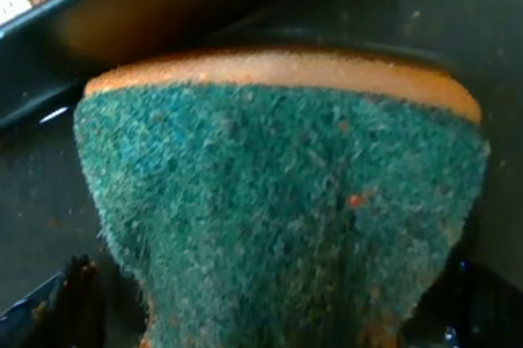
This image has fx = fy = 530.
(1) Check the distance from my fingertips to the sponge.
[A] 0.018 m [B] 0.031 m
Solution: B
